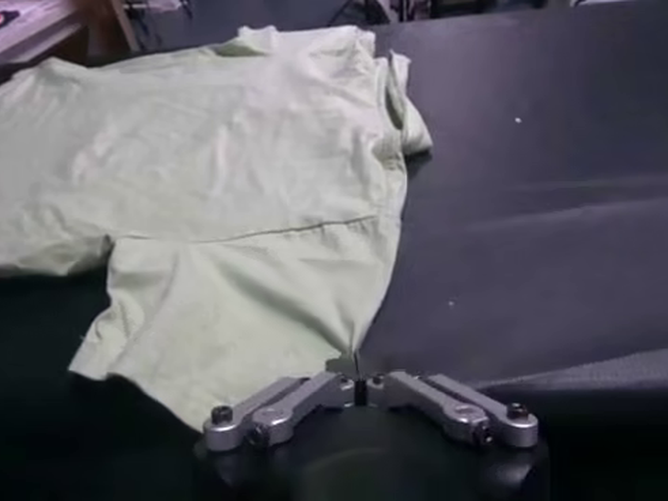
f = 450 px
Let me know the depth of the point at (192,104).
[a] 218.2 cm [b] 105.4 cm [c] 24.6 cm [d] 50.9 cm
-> d
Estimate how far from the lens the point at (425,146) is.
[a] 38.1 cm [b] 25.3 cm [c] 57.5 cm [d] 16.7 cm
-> a
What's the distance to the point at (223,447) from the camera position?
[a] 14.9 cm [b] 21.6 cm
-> a
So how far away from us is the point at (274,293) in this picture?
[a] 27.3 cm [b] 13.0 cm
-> a
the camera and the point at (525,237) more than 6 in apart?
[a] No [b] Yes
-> b
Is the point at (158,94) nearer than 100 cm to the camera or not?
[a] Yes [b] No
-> a
